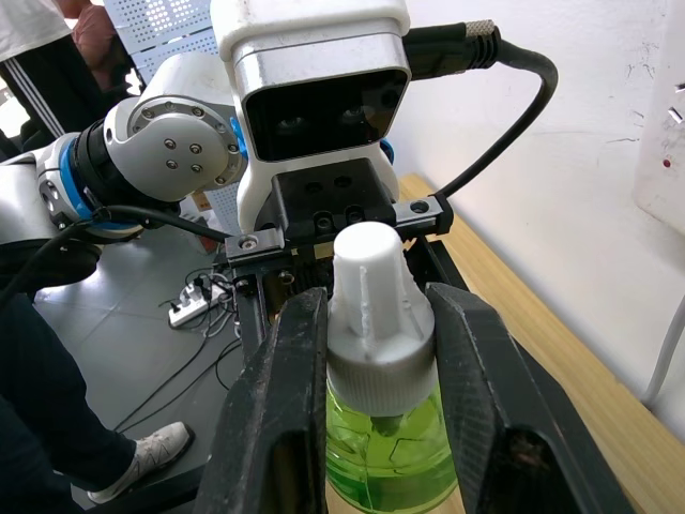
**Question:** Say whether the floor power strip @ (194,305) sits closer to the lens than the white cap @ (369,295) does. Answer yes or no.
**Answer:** No

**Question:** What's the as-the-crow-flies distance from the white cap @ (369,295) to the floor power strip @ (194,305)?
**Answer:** 1453 mm

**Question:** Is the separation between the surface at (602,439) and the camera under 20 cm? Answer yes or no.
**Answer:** No

